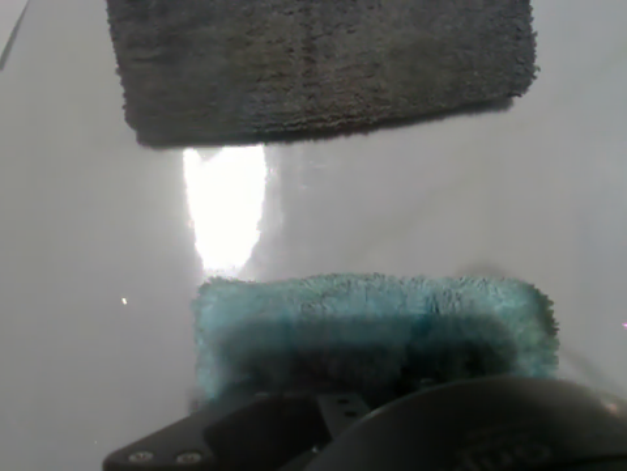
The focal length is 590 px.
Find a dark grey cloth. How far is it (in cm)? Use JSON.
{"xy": [247, 71], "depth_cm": 26.4}
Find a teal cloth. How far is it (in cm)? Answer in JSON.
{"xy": [383, 335], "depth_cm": 15.6}
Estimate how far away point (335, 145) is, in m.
0.300
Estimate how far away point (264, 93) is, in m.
0.266
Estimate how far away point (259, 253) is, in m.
0.297
